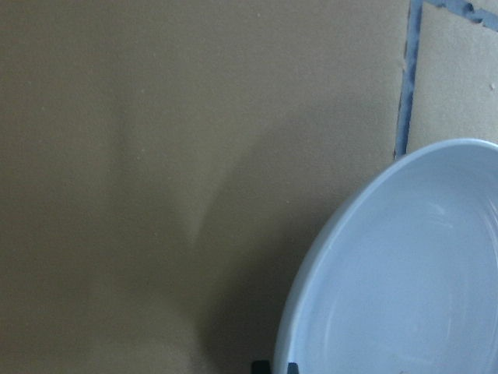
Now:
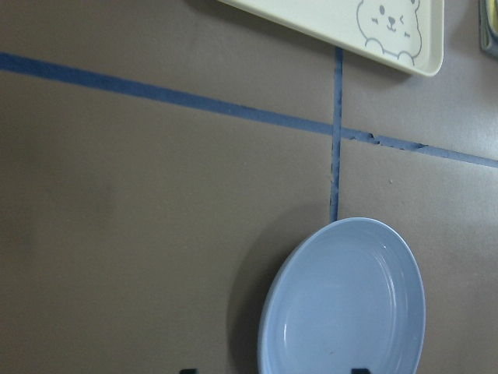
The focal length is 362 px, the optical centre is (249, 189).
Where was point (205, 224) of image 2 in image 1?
[185, 114]
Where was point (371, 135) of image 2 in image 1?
[470, 6]
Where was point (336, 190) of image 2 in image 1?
[410, 87]
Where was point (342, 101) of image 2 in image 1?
out of view
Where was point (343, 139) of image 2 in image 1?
[427, 4]
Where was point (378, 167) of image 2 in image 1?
[476, 60]
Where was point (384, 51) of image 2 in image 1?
out of view
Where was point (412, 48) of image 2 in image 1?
out of view
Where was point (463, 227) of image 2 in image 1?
out of view
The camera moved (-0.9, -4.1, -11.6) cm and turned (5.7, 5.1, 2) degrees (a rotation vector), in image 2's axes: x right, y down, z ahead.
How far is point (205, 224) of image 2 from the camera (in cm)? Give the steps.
Same point in image 1: (185, 114)
Lens distortion: small
Without the rotation = (185, 114) rotated by (-5.7, -5.1, -2) degrees = (150, 153)
Shift in y = 153 - 224 = -71 px
Pixels from centre = 153 - 189 = -36 px
Depth = (focal length * move down - pixels from centre * move ahead) / shift = (362 * (-4.1) - (-36) * (-11.6)) / (-71) = (-1484.2 - 417.6) / (-71) = -1901.8 / (-71) = 26.8 cm
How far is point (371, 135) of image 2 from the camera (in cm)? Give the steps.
Same point in image 1: (470, 6)
Lens distortion: small
Without the rotation = (470, 6) rotated by (-5.7, -5.1, -2) degrees = (414, 50)
Shift in y = 50 - 135 = -85 px
Pixels from centre = 50 - 189 = -139 px
Depth = (focal length * move down - pixels from centre * move ahead) / shift = (362 * (-4.1) - (-139) * (-11.6)) / (-85) = (-1484.2 - 1612.4) / (-85) = -3096.6 / (-85) = 36.4 cm
